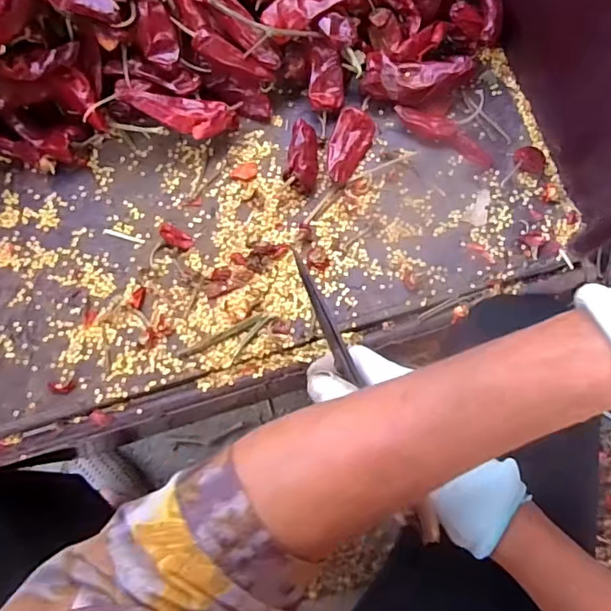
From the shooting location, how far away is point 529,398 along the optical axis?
7.77 inches

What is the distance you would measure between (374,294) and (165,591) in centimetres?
24.8

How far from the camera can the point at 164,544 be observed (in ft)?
0.789

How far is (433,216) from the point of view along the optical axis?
1.418 feet

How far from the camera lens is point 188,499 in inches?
9.66

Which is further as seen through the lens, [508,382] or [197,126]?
[197,126]

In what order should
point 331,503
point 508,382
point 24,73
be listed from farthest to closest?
1. point 24,73
2. point 331,503
3. point 508,382

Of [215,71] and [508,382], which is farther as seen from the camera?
[215,71]

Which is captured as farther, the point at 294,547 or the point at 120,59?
the point at 120,59

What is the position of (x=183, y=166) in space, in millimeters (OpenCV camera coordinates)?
(-100, -121, 458)

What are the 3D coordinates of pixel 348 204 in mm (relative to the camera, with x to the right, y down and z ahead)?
(38, -86, 440)

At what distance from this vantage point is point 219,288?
43.5 centimetres

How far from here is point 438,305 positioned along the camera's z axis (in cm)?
41.9

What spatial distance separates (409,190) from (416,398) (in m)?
0.262

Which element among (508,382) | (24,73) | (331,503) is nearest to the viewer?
(508,382)

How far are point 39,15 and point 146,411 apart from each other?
30.6cm

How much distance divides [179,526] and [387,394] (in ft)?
0.327

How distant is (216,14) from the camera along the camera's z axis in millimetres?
418

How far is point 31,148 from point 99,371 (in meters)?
0.187

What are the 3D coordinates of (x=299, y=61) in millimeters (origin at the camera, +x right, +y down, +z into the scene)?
(-4, -208, 433)

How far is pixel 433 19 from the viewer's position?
16.98 inches

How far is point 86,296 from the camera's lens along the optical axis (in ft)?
1.459

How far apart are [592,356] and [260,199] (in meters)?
0.314
